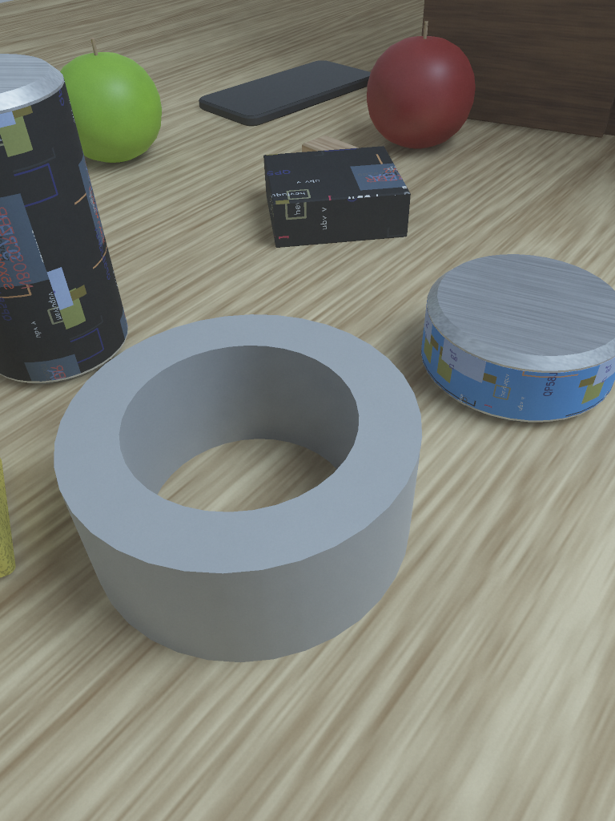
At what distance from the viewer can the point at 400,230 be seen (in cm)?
38.6

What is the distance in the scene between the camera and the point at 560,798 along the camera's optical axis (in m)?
0.17

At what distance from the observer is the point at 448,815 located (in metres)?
0.17

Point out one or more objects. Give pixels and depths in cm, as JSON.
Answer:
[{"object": "phone", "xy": [284, 92], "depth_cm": 56.9}]

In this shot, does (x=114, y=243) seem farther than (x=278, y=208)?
Yes

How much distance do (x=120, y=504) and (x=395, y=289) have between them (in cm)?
21.4

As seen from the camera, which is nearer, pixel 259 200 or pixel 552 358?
pixel 552 358

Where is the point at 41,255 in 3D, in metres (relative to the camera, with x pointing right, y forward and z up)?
(-0.104, 0.254, 0.061)

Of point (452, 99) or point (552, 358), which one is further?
point (452, 99)

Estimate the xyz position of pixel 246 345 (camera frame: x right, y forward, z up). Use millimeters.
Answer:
(-22, 236, 23)

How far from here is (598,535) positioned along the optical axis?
9.01 inches

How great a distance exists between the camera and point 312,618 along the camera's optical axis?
0.19 m

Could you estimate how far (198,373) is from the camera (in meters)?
0.24

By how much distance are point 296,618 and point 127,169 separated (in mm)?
394

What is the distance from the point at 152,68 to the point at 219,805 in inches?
26.77

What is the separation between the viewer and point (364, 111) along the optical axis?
1.811 feet

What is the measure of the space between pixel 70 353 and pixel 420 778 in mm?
214

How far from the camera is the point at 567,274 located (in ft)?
0.95
